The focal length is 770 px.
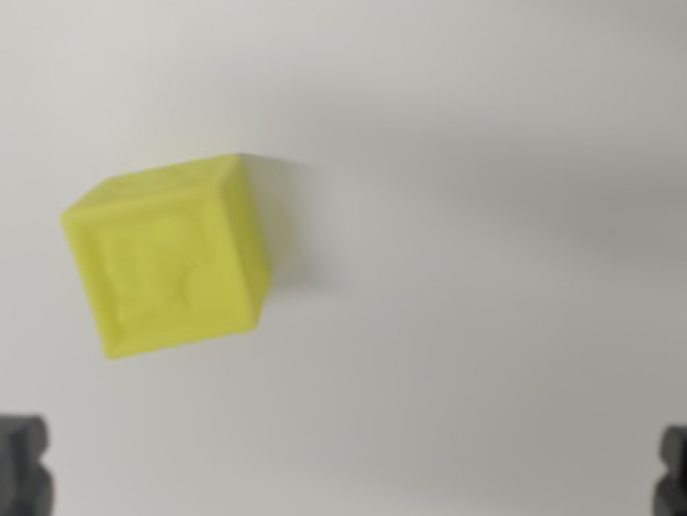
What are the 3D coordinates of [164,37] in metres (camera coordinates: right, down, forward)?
(-0.067, -0.082, 0.289)

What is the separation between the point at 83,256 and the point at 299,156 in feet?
0.294

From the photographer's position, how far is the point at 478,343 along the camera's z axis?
326mm

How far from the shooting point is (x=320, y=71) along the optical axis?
293mm

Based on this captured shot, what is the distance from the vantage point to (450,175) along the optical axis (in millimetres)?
305

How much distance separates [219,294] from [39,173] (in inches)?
3.79

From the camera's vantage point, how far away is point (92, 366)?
1.077 feet

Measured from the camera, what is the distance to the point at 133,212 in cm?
25.8

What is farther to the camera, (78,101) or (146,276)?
(78,101)

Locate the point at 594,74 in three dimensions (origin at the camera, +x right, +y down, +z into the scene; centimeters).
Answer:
(9.6, -7.0, 29.3)

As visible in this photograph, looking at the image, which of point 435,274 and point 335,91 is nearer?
point 335,91

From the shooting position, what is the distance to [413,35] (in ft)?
0.948

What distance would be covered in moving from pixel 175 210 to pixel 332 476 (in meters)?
0.150

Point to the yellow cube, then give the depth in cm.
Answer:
[170, 254], 26.3 cm

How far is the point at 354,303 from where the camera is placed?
0.321m

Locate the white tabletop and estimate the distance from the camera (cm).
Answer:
(548, 97), 29.6 cm

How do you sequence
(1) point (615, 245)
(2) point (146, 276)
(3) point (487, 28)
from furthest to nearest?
(1) point (615, 245) → (3) point (487, 28) → (2) point (146, 276)

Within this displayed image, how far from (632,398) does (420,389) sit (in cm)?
9.1

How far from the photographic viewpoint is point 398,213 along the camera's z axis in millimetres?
309
